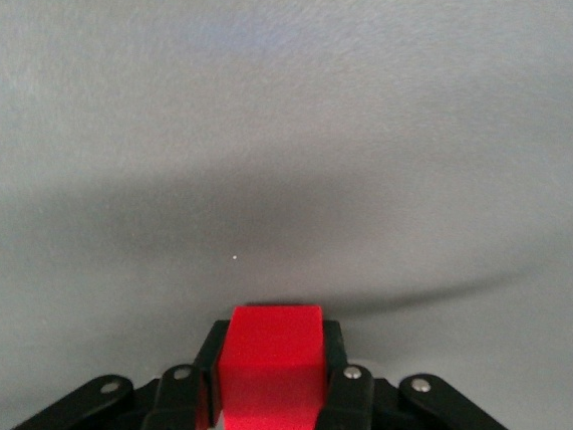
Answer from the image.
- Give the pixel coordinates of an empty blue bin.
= not found
